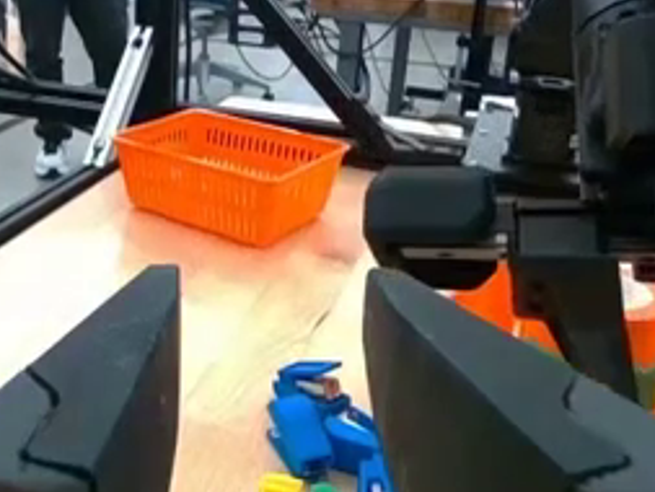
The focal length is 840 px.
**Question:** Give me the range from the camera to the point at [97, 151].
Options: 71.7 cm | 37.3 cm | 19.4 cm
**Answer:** 71.7 cm

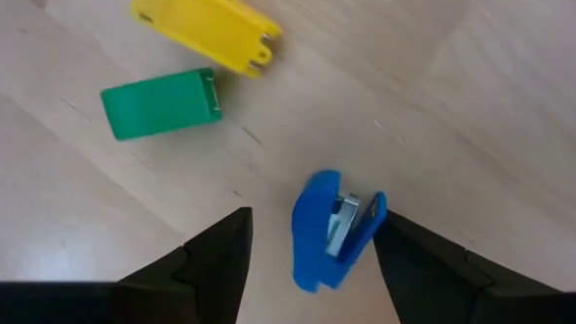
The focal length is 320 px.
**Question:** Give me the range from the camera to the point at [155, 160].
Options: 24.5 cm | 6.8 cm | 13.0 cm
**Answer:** 13.0 cm

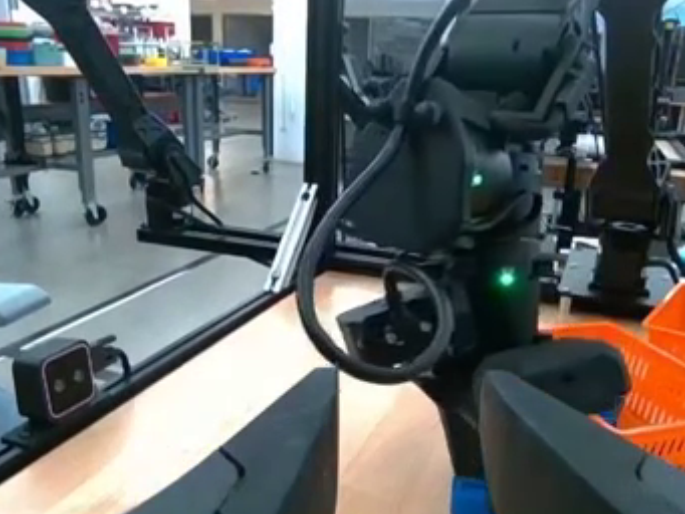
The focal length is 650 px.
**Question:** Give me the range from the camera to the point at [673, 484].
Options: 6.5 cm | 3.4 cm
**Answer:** 6.5 cm

